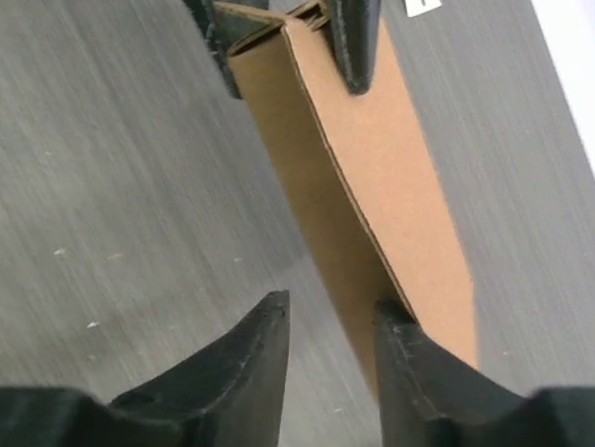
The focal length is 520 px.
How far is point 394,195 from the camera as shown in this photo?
145mm

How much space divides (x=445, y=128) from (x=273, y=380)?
0.336m

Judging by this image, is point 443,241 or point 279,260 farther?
point 279,260

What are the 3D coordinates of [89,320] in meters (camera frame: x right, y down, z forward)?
(-0.090, 0.043, 0.231)

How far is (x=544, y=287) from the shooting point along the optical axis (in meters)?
0.442

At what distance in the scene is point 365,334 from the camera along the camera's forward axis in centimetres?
14.0

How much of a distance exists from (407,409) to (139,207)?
0.685 ft

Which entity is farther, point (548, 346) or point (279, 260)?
point (548, 346)

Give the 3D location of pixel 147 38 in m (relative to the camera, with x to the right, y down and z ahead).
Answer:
(-0.076, -0.094, 0.273)

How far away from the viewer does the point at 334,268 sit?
13.2 cm

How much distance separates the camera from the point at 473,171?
41.1cm

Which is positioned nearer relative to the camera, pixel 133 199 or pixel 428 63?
pixel 133 199

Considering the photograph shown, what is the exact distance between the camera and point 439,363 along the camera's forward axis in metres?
0.091

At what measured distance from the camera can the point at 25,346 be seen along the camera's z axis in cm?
21.5

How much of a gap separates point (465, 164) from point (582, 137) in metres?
0.227

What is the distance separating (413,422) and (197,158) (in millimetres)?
231

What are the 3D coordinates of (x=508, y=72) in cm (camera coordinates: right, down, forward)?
(19.8, -14.1, 47.1)

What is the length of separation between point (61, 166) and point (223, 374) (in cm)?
18.3

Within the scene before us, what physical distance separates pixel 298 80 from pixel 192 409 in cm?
7.2

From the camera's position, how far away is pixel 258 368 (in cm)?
9.1

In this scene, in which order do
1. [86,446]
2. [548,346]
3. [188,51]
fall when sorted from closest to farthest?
[86,446] < [188,51] < [548,346]

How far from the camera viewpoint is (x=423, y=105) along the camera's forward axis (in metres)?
0.390

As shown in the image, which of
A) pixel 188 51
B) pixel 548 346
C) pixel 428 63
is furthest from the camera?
pixel 548 346
